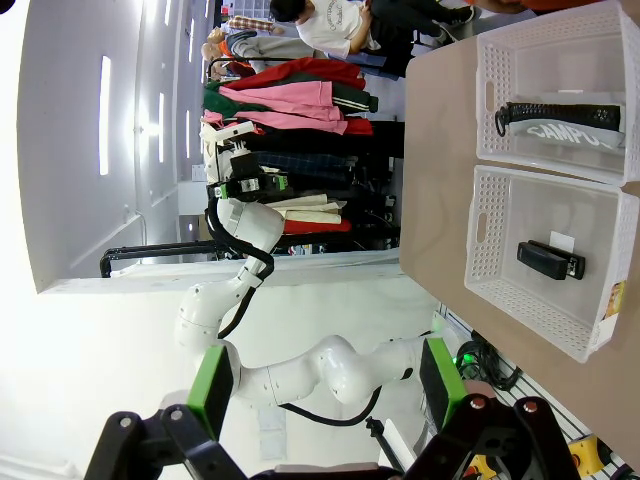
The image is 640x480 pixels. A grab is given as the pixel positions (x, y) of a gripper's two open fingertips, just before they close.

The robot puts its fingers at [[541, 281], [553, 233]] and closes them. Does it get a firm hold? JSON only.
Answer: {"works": true}

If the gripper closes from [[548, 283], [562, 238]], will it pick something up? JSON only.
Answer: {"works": true}

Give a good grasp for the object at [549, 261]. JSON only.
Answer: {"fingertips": [[548, 282], [551, 234]]}

